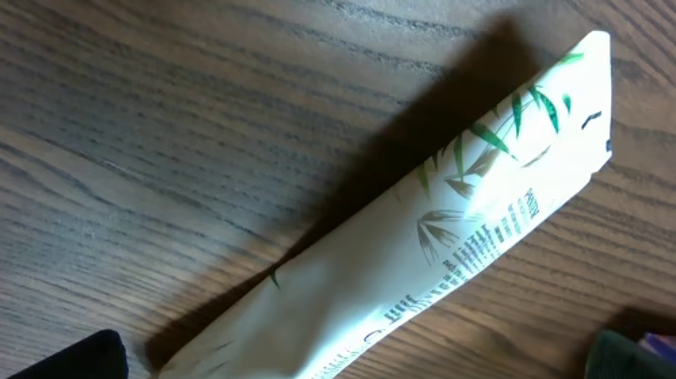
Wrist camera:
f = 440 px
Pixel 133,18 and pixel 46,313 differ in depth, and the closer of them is pixel 133,18.
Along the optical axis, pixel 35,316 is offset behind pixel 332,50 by 1.2 inches.
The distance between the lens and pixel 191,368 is 6.2 inches.
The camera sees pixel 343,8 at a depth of 5.4 inches.
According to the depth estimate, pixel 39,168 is 5.8 inches from the camera.
